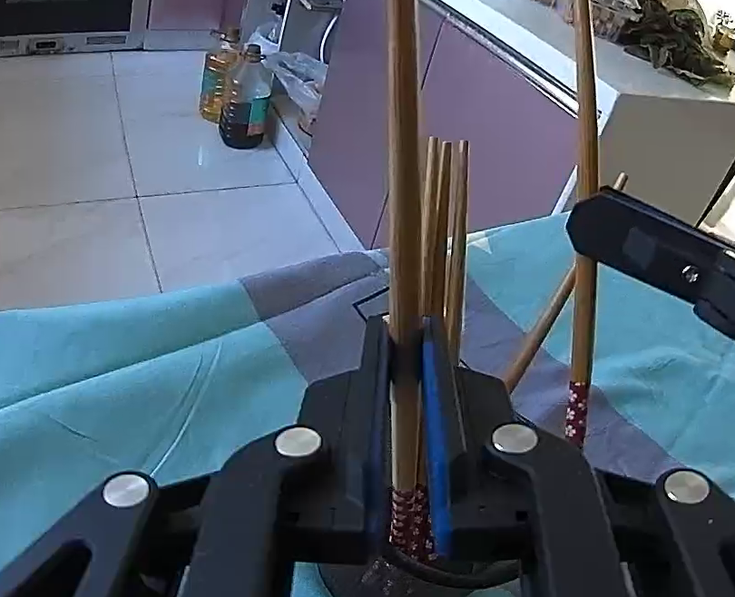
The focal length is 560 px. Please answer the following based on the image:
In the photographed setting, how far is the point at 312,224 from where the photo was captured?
1635 millimetres

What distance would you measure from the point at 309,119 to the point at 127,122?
2.285ft

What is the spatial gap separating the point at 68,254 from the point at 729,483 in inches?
56.50

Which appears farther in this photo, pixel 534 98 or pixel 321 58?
pixel 321 58

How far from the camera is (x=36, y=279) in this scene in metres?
1.216

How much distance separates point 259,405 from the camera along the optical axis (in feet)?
1.021

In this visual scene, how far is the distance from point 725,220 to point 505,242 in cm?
306.1

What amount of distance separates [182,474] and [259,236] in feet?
4.309

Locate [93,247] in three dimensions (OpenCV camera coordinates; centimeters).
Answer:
(-72.1, -10.8, 134.3)

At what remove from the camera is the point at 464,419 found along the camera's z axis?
0.085m

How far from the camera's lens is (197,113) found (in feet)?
6.261

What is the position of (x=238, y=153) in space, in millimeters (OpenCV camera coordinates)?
(-440, -475, 1798)

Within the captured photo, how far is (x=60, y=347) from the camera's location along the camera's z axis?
11.29 inches

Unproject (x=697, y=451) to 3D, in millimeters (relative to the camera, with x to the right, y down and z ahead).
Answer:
(239, 125, 353)

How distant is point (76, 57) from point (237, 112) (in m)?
0.925

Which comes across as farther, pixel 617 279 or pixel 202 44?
pixel 202 44

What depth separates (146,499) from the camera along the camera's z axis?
68 millimetres

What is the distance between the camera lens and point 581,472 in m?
0.068

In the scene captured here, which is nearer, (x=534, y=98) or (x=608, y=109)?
(x=608, y=109)

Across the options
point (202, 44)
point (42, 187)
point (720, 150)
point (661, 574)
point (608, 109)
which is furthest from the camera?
point (202, 44)

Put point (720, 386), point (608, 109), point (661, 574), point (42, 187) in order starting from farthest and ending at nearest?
point (42, 187), point (608, 109), point (720, 386), point (661, 574)

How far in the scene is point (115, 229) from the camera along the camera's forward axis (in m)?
1.410

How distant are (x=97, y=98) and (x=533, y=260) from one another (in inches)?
75.09
